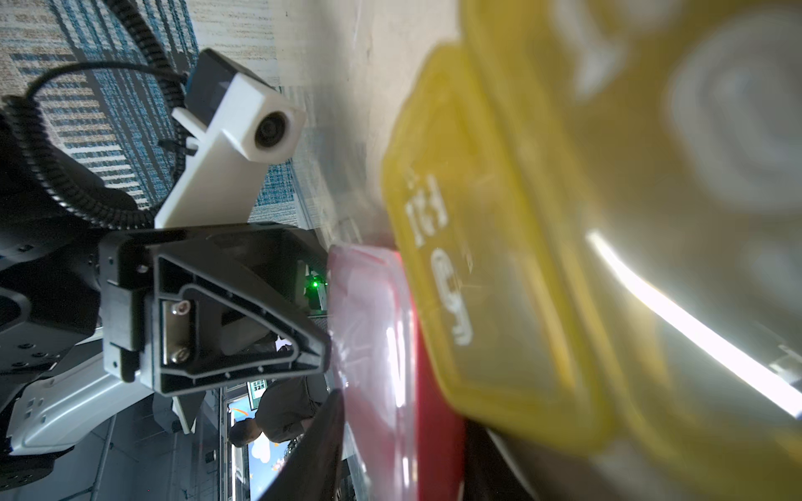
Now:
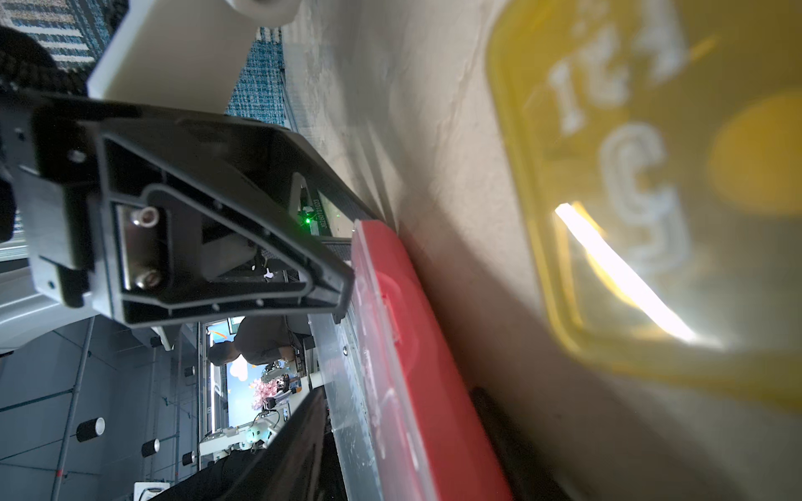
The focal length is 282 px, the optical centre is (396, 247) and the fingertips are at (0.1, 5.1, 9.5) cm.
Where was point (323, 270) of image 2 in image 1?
[307, 339]
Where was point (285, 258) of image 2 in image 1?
[277, 331]
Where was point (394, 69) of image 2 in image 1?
[366, 145]
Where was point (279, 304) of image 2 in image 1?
[275, 369]
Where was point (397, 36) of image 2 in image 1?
[364, 121]
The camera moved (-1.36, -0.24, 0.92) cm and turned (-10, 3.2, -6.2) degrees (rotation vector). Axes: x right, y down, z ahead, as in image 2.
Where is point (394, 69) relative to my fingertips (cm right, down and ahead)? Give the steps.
Match in image 1: (366, 145)
Lens distortion: small
With the camera's turn undone = (366, 145) rotated by (10, -3.2, 6.2) degrees = (362, 80)
Parallax in x = 362 - 394 = -32 px
Pixels from centre = 362 - 396 = -34 px
Depth = (focal length · move right - pixels from centre · move ahead) / parallax = (282 · (-1.36) - (-34) · 0.92) / (-32) = (-383.52 - (-31.28)) / (-32) = -352.24 / (-32) = 11.0 cm
Right of the camera ≈ -0.1 cm
Down from the camera ≈ -6.5 cm
From the fingertips = (right, down, depth) - fingertips = (-0.1, -6.5, 11.0) - (0.1, 5.1, 9.5) = (-0.2, -11.6, 1.5) cm
Between the fingers? no
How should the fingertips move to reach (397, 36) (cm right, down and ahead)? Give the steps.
Match in image 1: (364, 121)
Lens distortion: small
With the camera's turn undone = (364, 121) rotated by (10, -3.2, 6.2) degrees = (362, 51)
Parallax in x = 362 - 397 = -35 px
Pixels from centre = 362 - 396 = -34 px
Depth = (focal length · move right - pixels from centre · move ahead) / parallax = (282 · (-1.36) - (-34) · 0.92) / (-35) = (-383.52 - (-31.28)) / (-35) = -352.24 / (-35) = 10.1 cm
Right of the camera ≈ 0.0 cm
Down from the camera ≈ -7.1 cm
From the fingertips = (right, down, depth) - fingertips = (0.0, -7.1, 10.1) - (0.1, 5.1, 9.5) = (-0.1, -12.2, 0.6) cm
Between the fingers? no
